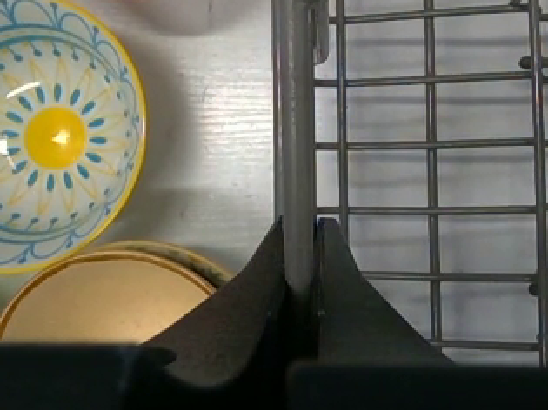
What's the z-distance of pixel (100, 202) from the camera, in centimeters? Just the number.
32.9
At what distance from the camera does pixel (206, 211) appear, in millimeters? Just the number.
348
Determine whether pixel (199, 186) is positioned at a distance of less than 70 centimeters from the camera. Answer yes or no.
yes
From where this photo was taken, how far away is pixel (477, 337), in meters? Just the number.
0.327
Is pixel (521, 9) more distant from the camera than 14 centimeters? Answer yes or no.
yes
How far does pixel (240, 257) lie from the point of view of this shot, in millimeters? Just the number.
347
